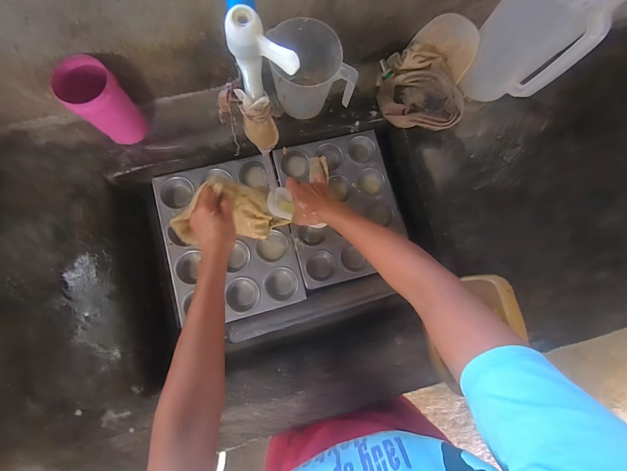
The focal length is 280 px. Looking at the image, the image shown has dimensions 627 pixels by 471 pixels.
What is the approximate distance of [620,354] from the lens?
1328mm

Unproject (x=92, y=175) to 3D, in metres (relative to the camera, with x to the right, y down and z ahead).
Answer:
(-0.439, -0.119, 0.564)

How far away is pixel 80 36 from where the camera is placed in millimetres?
422

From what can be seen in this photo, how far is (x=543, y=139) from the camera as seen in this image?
2.130 feet

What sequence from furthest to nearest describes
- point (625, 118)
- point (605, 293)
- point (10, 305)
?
point (625, 118) → point (605, 293) → point (10, 305)

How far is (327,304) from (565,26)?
63.8cm

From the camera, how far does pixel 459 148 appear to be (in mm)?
630

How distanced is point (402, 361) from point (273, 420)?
0.885 ft

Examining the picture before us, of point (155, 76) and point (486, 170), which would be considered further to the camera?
point (486, 170)

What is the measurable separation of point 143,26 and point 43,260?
45.9 cm

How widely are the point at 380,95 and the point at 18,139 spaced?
29.27 inches

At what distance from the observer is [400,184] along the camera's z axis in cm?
69.3

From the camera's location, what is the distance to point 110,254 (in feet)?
1.776

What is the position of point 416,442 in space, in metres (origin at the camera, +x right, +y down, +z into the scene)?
(0.095, 0.190, 0.262)

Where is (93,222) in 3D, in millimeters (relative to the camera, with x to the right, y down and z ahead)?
(-421, -24, 541)

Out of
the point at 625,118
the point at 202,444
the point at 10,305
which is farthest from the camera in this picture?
the point at 625,118

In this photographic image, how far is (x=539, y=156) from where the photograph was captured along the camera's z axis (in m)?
0.639

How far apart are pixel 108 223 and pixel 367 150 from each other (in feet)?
1.832

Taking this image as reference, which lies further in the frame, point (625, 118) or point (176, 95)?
point (625, 118)

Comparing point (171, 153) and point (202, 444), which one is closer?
point (202, 444)

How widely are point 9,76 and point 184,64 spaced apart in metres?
0.265

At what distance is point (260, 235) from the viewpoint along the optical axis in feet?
1.894

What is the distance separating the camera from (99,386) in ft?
1.676
